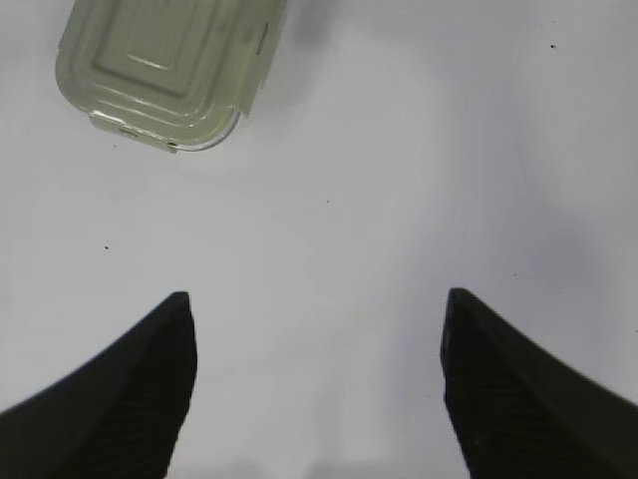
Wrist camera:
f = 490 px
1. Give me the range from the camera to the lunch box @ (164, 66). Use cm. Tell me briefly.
Relative to the camera, the lunch box @ (164, 66) sits at a depth of 26.1 cm.
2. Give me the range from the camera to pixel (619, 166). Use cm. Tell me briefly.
Relative to the camera, pixel (619, 166) sits at a depth of 31.3 cm.
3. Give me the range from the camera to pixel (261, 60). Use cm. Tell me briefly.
Relative to the camera, pixel (261, 60) sits at a depth of 27.5 cm.
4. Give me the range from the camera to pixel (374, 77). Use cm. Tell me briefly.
Relative to the camera, pixel (374, 77) sits at a depth of 31.7 cm.
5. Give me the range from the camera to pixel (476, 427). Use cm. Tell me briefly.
Relative to the camera, pixel (476, 427) sits at a depth of 9.9 cm.
